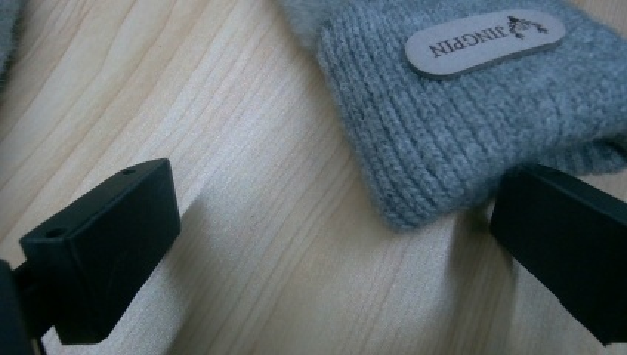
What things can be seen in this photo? Grey knitted item with a tag, black gripper jaws, wood-grain surface
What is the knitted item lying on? The knitted item is lying on a surface with a light wood grain.
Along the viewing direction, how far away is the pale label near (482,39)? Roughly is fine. The pale label near (482,39) sits about 0.08 m away.
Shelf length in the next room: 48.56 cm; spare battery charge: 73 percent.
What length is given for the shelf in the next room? 48.56 cm
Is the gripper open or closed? The gripper is open, with a wide gap between its two black jaws.
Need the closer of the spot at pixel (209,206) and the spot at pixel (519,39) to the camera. The spot at pixel (519,39).
